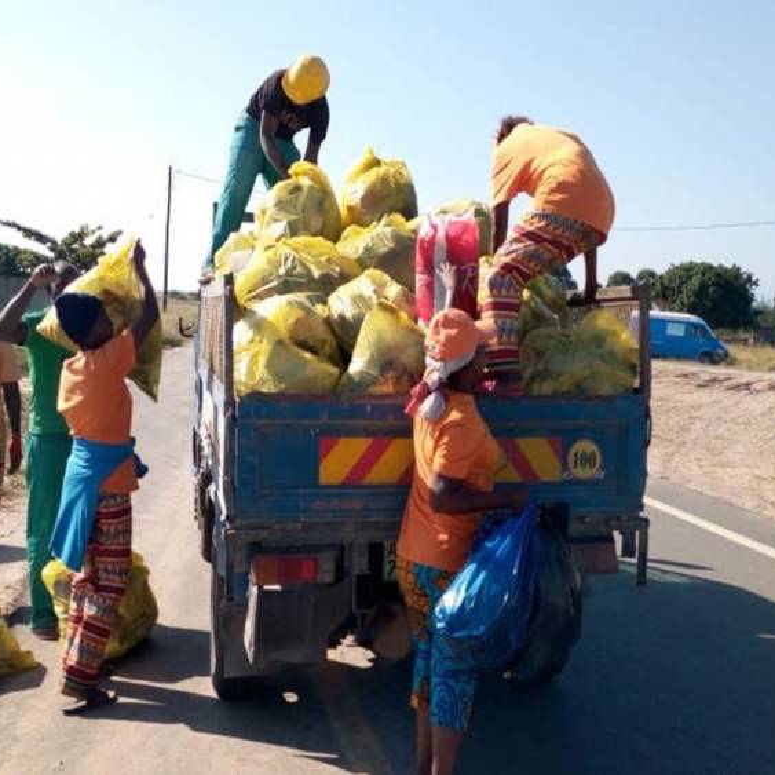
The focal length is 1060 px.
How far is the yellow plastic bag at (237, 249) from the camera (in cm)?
616.8
